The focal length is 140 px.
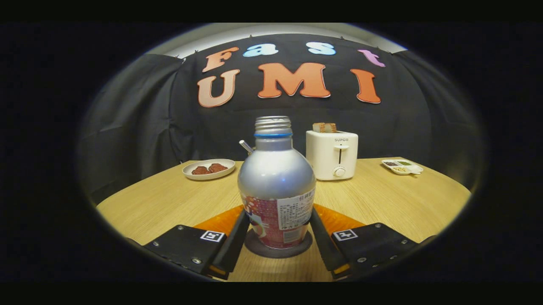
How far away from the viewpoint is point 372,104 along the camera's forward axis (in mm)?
579

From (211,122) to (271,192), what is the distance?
3.113 feet

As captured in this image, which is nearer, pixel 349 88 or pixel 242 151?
pixel 349 88

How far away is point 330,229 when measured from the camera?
0.088 metres

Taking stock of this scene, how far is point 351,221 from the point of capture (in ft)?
0.315

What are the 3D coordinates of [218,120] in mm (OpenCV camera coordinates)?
(-382, -293, 855)

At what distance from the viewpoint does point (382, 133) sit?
0.616 m

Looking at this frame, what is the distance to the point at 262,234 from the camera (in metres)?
0.120

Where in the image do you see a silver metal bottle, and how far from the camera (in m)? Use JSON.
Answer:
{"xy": [277, 178], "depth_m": 0.096}

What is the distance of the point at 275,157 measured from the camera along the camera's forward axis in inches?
4.05

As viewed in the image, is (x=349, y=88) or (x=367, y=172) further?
(x=349, y=88)

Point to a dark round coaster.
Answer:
(278, 253)

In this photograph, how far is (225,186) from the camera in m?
0.385

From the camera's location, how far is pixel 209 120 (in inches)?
34.36

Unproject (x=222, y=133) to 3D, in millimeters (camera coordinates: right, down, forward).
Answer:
(-356, -191, 880)

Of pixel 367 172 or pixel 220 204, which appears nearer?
pixel 220 204

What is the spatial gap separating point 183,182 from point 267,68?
79.6 cm

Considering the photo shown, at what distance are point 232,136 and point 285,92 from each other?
45.6cm

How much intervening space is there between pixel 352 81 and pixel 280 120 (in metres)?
0.774
